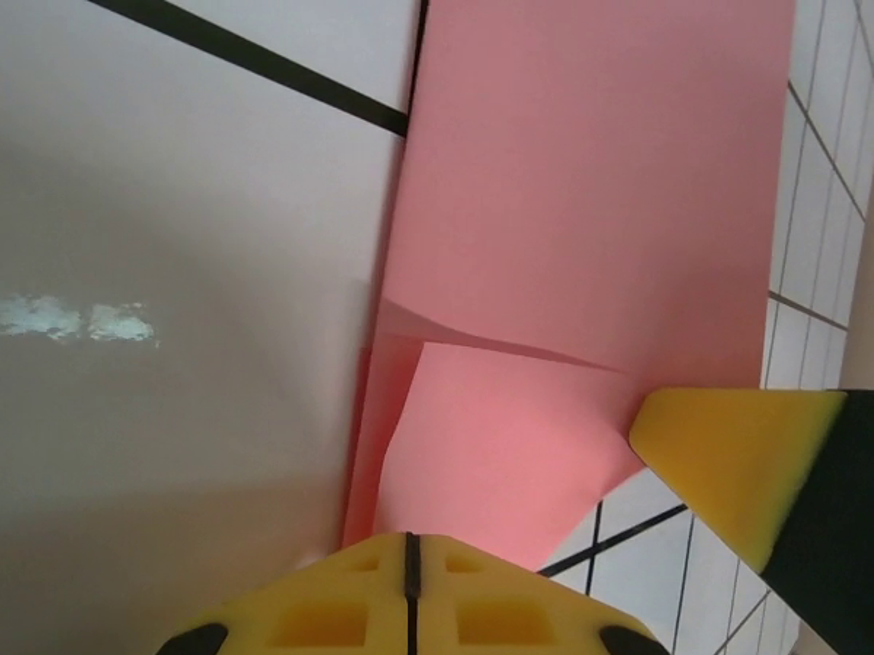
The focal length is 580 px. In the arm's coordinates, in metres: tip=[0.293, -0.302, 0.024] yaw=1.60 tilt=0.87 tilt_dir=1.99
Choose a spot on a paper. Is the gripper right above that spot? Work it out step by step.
Paper: pixel (584, 224)
Going straight down, the gripper lands at: (354, 534)
Gap right in the picture ≈ 0.067 m
Gap up in the picture ≈ 0.056 m
Picture right, in the arm's axes = (cos(yaw), sin(yaw)) = (cos(1.60), sin(1.60)) = (-0.029, 1.000)
Picture up, in the arm's axes = (-sin(yaw), cos(yaw)) = (-1.000, -0.029)
Move = gap right × picture right + gap up × picture up = 0.067 × (-0.029, 1.000) + 0.056 × (-1.000, -0.029) = (-0.058, 0.065) m
Target = tip + move = (0.293, -0.302) + (-0.058, 0.065) = (0.235, -0.237) m
Distance to move = √((-0.058)² + 0.065²) = 0.087 m
Lined up (within 0.02 m)? 0.087 ≥ 0.02, so no
